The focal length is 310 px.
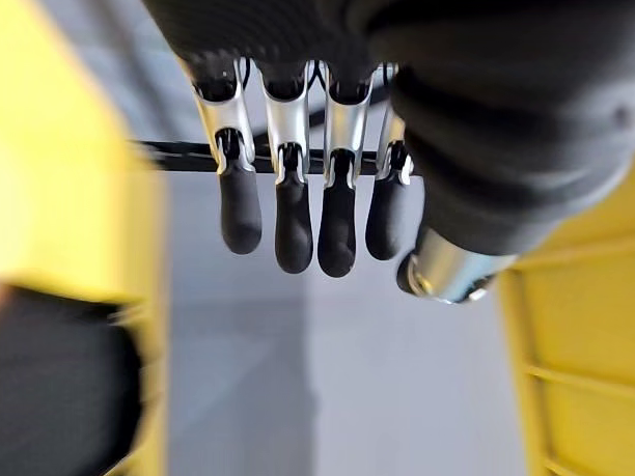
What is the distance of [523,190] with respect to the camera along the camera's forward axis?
0.067m

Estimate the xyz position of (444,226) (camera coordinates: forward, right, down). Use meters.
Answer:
(0.094, 0.039, -0.003)

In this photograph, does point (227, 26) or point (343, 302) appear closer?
point (227, 26)

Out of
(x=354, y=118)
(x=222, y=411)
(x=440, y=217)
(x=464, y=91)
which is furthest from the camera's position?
(x=222, y=411)

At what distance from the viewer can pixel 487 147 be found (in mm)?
63

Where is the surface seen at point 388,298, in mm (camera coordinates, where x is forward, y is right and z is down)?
(830, 192, 162)

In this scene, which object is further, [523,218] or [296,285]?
[296,285]

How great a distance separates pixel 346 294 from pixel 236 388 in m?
0.341

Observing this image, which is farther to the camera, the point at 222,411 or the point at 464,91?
the point at 222,411

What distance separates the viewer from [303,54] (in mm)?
76

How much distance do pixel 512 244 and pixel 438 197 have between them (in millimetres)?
27

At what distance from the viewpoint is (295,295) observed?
2.608 ft

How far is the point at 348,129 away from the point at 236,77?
0.054m

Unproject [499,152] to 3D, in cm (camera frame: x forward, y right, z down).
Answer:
(6.2, 3.6, -1.7)

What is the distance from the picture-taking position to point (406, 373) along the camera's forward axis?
0.792m

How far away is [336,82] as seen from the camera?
0.106 meters

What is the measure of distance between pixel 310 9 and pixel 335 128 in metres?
0.075

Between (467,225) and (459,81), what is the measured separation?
41 mm

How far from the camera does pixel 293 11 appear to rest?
0.220 feet

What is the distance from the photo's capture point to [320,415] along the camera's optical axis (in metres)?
0.748

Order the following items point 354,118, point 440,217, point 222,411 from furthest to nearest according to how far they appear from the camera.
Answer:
point 222,411, point 354,118, point 440,217

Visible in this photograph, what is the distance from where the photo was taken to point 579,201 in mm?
68
